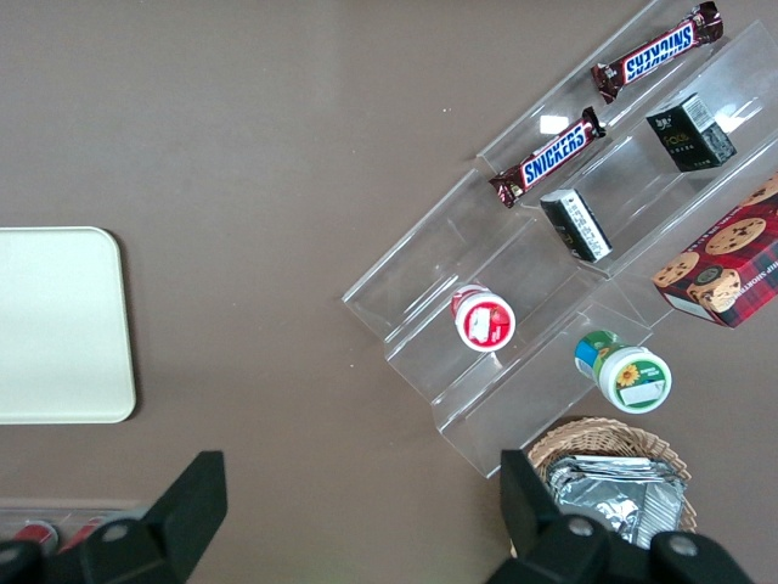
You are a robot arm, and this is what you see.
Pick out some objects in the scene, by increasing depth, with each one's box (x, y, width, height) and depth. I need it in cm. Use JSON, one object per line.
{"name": "white tub with green lid", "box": [575, 331, 97, 83], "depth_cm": 37.5}
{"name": "red can", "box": [450, 285, 67, 67], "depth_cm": 40.9}
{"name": "chocolate candy bar", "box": [490, 107, 115, 101], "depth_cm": 51.0}
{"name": "wicker basket", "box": [528, 419, 169, 114], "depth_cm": 62.4}

